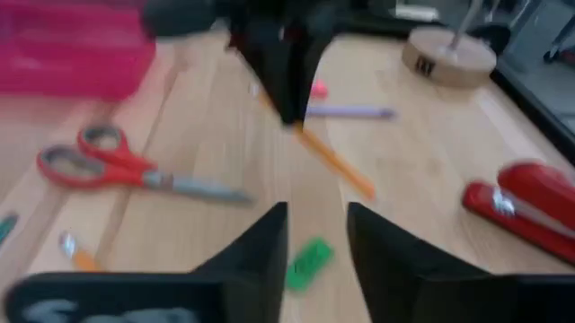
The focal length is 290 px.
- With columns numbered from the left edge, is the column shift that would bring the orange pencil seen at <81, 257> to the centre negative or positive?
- positive
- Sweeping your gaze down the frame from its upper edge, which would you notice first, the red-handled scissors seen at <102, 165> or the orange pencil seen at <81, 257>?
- the red-handled scissors
